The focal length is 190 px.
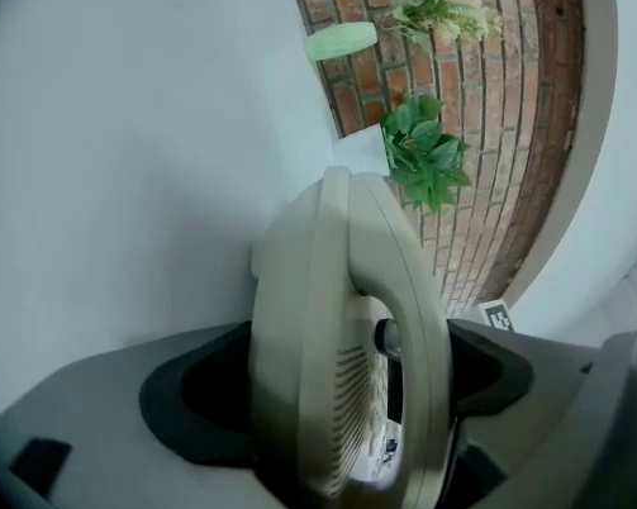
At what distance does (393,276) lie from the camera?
77 mm

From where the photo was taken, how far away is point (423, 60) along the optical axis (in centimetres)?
23.4

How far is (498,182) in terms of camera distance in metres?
0.394

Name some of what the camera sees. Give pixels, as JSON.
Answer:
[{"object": "handset", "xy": [424, 362]}]

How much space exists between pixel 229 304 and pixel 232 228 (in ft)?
0.143

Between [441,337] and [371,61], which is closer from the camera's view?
[441,337]

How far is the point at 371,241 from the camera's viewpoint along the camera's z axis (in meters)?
0.084

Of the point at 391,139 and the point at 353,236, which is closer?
the point at 353,236

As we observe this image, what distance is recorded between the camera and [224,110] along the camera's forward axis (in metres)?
0.100

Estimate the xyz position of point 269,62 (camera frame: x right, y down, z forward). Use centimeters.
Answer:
(-5.9, -19.4, 14.0)

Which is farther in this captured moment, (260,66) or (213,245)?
(260,66)

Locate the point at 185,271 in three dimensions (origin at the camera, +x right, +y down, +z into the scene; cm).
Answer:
(-6.1, 0.9, 8.2)

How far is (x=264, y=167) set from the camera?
141mm

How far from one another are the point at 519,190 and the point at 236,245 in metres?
0.761

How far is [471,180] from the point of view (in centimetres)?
41.4

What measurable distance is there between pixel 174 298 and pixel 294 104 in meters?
0.234

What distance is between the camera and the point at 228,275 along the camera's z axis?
106 mm

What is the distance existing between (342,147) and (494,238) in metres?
0.695
